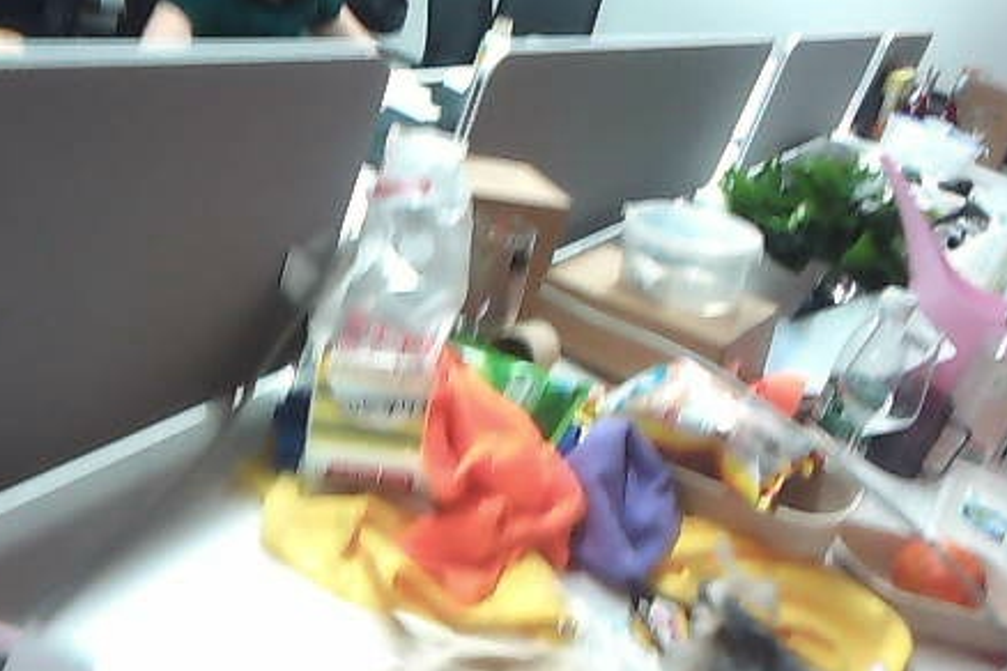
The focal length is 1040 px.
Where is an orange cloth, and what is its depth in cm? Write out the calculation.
Pixel: (509, 497)
Opposite edges: (478, 599), (517, 408)
Apparent span = sqrt((517 - 478)^2 + (599 - 408)^2) = 195 px
Actual span: about 15.4 cm
Depth = focal length * actual span / apparent span = 1040 * 15.4 / 195 = 82.1 cm
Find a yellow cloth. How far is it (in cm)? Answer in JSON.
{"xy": [339, 538], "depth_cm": 79.5}
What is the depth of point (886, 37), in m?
3.189
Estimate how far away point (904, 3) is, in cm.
388.1
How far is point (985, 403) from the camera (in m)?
1.219
